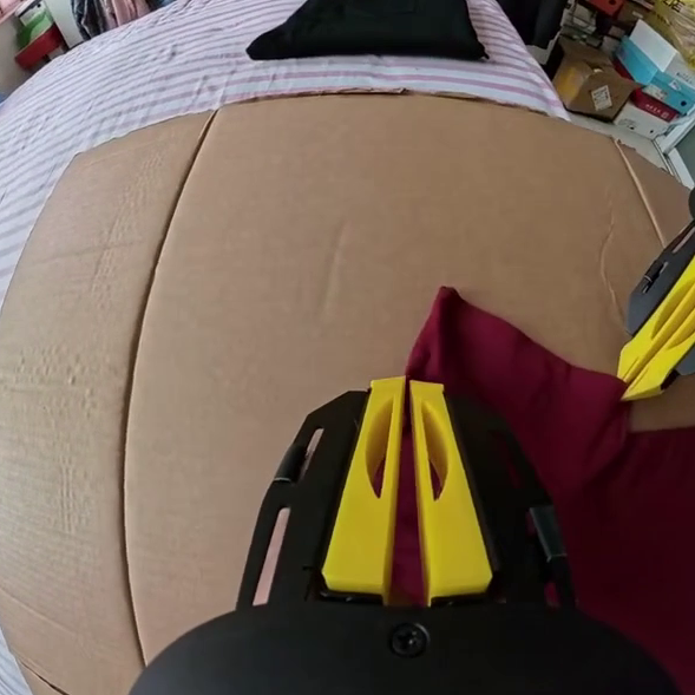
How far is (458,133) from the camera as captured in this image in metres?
0.333

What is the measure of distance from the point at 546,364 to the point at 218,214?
1.171 feet

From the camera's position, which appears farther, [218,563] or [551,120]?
[551,120]

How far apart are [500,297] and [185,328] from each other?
0.291 meters

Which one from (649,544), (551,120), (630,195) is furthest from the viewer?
(551,120)

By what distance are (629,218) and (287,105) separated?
0.450 meters

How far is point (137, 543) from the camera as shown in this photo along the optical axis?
0.818 feet

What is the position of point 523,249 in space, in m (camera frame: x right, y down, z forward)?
(0.164, -0.098, 0.282)

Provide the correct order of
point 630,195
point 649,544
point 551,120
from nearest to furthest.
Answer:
1. point 649,544
2. point 630,195
3. point 551,120

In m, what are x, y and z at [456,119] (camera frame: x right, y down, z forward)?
(0.120, -0.281, 0.341)

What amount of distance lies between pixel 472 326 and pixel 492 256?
7.7cm

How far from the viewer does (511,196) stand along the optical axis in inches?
11.85

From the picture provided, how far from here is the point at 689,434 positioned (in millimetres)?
206

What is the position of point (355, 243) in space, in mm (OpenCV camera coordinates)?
(6, -97, 305)

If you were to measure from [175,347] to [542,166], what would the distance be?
434 millimetres

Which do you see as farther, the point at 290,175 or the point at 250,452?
the point at 290,175

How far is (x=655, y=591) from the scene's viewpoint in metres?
0.168

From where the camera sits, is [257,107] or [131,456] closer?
[131,456]

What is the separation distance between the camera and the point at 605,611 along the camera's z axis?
0.569ft

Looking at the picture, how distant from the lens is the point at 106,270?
337 millimetres

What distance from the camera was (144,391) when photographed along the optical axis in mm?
290

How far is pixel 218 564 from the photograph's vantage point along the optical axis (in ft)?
0.785

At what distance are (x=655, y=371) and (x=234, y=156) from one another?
48.2 centimetres
